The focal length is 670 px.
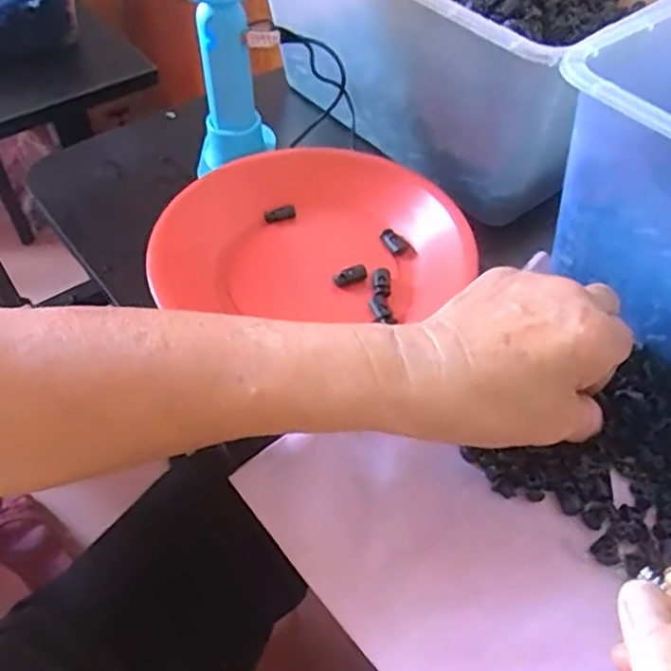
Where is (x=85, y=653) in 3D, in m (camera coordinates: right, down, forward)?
(-0.195, 0.248, 0.519)

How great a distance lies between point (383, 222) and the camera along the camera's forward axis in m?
0.445

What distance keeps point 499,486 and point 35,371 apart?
8.71 inches

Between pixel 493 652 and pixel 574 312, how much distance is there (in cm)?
15.0

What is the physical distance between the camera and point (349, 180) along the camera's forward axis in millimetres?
467

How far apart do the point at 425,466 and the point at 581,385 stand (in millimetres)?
92

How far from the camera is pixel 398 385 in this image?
271 millimetres

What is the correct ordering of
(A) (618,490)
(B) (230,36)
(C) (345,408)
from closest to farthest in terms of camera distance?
(C) (345,408)
(A) (618,490)
(B) (230,36)

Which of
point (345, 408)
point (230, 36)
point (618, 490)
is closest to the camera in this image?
point (345, 408)

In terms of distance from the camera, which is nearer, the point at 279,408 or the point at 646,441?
the point at 279,408

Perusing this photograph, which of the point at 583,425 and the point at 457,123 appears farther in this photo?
the point at 457,123

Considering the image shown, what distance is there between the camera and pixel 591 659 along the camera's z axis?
0.281 metres

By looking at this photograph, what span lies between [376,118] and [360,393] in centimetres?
28.9

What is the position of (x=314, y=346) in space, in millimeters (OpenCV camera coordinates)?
(-9, 5, 279)

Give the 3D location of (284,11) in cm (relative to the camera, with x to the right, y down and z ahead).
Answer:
(-3.9, -24.7, 50.8)

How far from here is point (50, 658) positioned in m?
0.504

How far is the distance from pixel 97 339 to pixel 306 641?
57.3 centimetres

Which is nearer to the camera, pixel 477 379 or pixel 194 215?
pixel 477 379

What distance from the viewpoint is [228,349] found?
10.84 inches

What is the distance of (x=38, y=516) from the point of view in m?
1.085

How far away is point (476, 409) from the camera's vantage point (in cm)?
28.2

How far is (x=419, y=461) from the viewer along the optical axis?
34.1cm

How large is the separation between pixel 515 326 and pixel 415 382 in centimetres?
5.2
